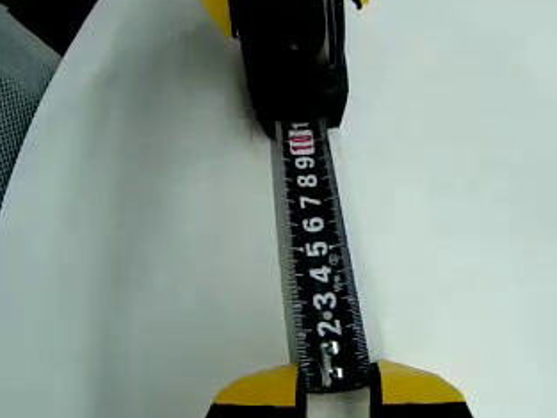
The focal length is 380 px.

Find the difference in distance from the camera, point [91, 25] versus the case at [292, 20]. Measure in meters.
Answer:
0.144
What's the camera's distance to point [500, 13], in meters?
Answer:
0.204
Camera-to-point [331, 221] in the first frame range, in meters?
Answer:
0.146
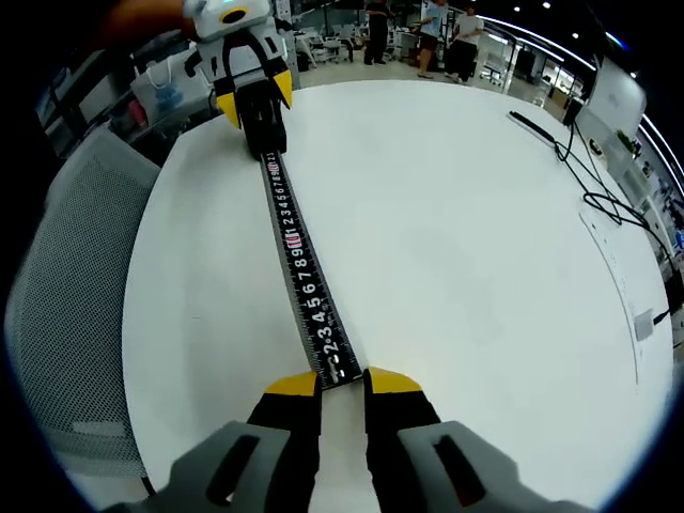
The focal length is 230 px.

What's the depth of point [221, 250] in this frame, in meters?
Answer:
0.177
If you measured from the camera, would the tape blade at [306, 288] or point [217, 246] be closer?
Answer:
tape blade at [306, 288]
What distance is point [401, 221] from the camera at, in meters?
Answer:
0.181
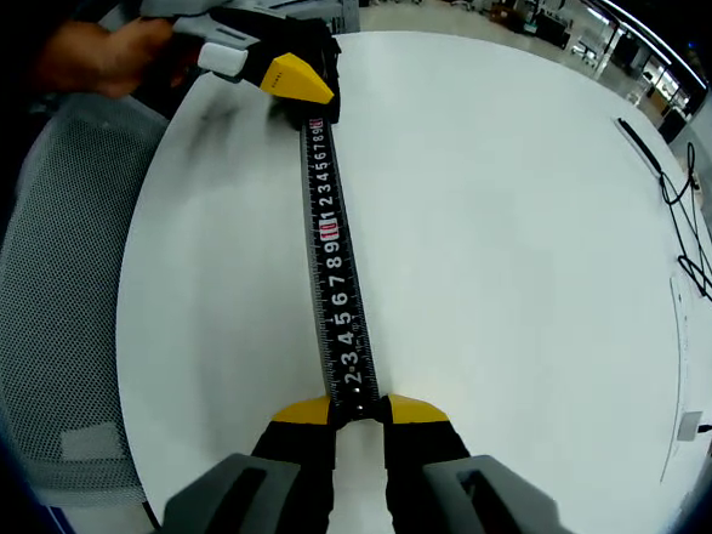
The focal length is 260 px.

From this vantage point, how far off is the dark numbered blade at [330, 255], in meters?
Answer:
0.125
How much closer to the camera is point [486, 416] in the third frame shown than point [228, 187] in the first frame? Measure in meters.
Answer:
0.057
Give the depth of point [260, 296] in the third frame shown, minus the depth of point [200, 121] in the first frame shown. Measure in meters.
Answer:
-0.048
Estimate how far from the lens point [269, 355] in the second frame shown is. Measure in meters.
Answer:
0.137
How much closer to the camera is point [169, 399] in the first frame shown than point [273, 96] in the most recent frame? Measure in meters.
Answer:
0.084
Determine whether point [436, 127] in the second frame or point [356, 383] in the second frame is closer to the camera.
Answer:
point [356, 383] in the second frame
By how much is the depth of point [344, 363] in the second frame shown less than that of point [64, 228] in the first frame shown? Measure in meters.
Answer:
0.065
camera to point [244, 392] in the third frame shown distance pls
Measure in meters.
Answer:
0.129
